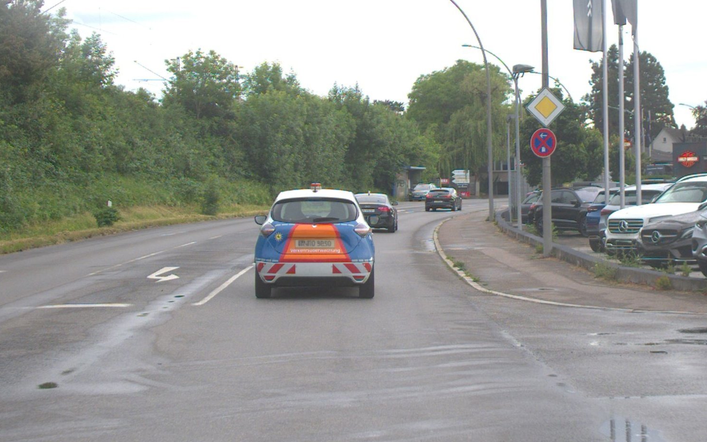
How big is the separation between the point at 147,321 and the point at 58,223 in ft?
109

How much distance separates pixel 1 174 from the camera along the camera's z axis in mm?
47117

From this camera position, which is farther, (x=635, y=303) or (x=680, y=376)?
(x=635, y=303)

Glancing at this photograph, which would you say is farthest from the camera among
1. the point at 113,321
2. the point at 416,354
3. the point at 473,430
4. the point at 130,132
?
the point at 130,132

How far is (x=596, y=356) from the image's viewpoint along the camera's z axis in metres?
15.7

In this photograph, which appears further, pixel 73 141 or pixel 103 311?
pixel 73 141

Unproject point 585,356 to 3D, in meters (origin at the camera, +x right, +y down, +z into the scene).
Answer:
(2.22, 1.29, 15.69)

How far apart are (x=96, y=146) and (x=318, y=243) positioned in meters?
42.8

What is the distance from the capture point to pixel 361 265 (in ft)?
73.1

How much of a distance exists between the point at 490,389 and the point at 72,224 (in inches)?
1640

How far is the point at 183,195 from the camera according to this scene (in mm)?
74328

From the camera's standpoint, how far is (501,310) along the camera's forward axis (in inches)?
865

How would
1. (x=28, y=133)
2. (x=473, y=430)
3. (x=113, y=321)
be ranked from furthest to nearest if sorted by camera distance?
(x=28, y=133) > (x=113, y=321) > (x=473, y=430)

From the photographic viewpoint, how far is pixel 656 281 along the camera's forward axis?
24187 mm

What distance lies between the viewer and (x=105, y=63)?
6650 cm

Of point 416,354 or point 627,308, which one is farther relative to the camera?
point 627,308

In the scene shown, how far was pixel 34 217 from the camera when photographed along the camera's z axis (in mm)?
48994

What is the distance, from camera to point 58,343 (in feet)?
55.8

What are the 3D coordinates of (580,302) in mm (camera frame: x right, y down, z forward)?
(3214, 1148, 23132)

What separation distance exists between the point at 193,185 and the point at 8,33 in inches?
850

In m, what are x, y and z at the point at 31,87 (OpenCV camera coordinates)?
(-11.36, -4.69, 57.75)

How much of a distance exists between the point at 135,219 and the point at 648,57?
2732 cm

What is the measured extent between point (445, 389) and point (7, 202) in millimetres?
35297
